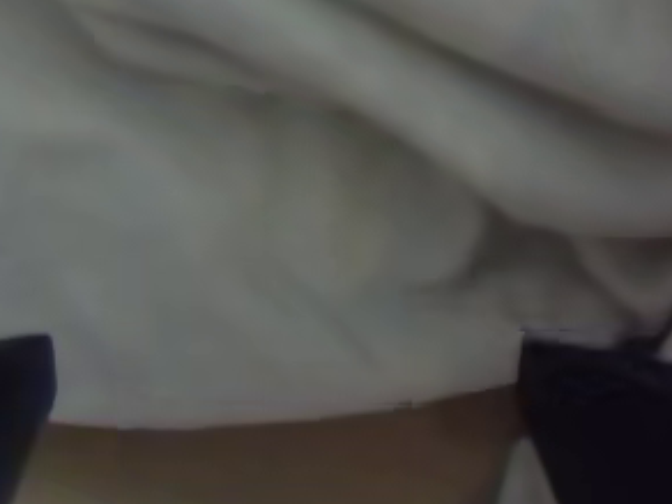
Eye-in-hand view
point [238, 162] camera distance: 5.2in
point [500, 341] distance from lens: 5.7in
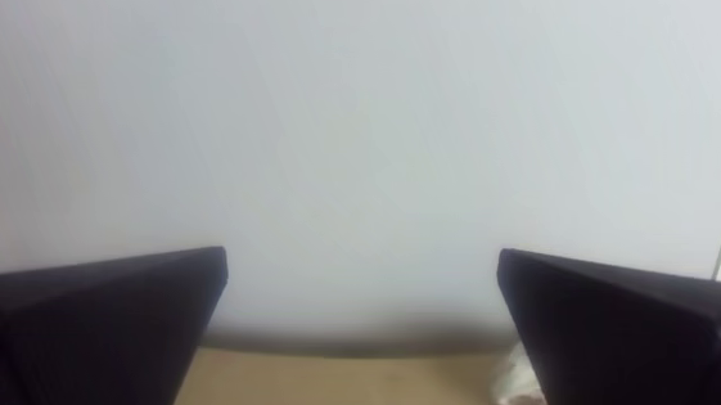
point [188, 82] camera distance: 23.0in
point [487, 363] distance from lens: 22.1in
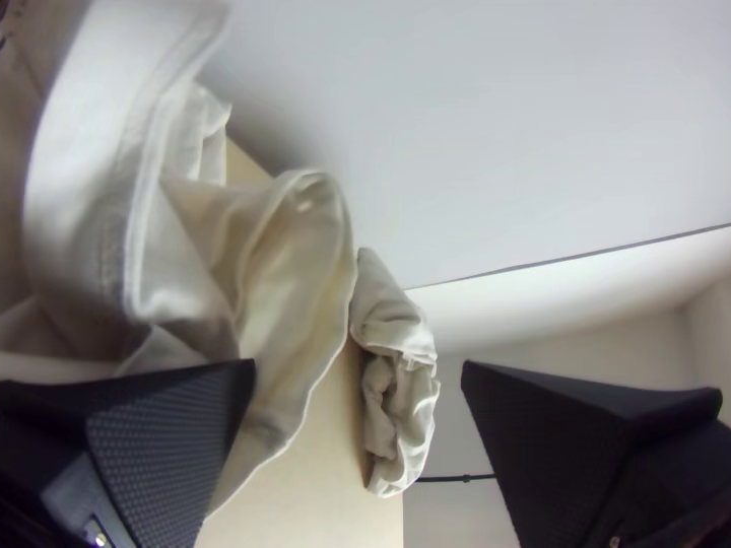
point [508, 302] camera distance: 40.3in
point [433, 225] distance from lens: 24.5in
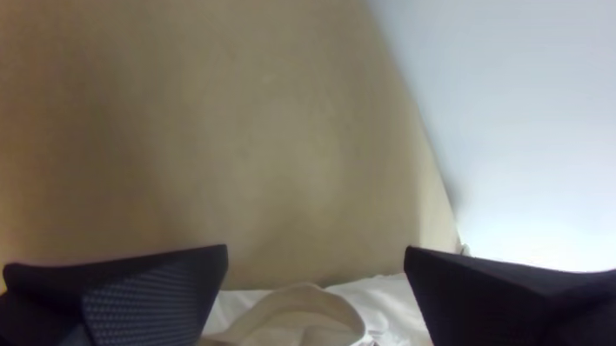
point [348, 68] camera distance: 11.6in
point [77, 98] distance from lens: 4.8in
